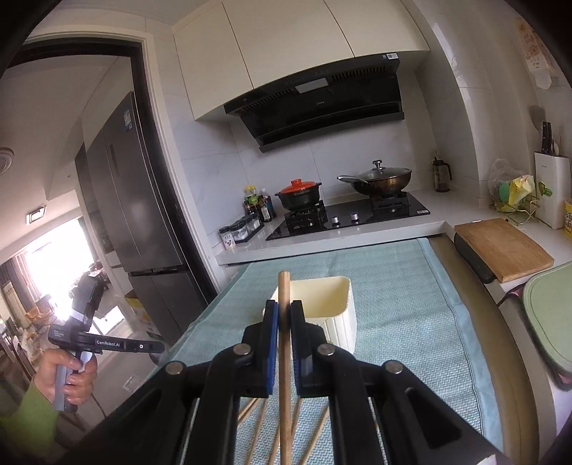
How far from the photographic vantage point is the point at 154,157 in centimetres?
85.7

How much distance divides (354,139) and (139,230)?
4.607 ft

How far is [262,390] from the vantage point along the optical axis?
6.6 cm

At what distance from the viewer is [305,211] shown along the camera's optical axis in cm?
111.2

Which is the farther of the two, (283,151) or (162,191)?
(283,151)

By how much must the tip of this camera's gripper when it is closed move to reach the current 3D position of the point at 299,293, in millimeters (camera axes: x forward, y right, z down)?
(357, 35, 66)

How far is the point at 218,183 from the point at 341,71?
34.19 inches

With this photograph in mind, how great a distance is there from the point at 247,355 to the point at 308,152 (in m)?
1.35

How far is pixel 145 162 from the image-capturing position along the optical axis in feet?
2.95

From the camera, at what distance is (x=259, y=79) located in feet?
2.66

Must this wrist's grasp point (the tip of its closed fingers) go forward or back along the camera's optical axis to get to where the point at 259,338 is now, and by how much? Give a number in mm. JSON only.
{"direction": "back", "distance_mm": 41}

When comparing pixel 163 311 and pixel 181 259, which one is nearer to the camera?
pixel 181 259

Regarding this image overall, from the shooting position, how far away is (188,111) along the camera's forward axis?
3.104 feet

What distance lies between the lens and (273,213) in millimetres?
1449

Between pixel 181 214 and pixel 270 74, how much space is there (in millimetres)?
788

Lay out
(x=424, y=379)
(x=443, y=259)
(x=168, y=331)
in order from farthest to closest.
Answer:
(x=168, y=331) → (x=443, y=259) → (x=424, y=379)

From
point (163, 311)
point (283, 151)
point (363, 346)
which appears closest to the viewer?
point (363, 346)

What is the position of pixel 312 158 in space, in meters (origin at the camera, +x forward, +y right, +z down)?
(1.276, 0.183, -0.548)

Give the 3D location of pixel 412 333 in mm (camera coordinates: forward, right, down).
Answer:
(373, 268, 177)

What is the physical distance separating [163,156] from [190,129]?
0.820 ft

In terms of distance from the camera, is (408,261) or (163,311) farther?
(163,311)

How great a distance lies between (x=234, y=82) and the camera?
0.85m

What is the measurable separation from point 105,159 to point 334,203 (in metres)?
1.57

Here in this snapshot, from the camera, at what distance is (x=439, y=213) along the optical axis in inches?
28.19

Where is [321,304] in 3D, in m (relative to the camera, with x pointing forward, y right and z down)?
(0.472, 0.085, 0.126)

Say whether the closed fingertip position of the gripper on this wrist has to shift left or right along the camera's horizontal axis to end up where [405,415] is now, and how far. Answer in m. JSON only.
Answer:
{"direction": "right", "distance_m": 0.035}

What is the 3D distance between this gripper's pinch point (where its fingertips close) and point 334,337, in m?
0.28
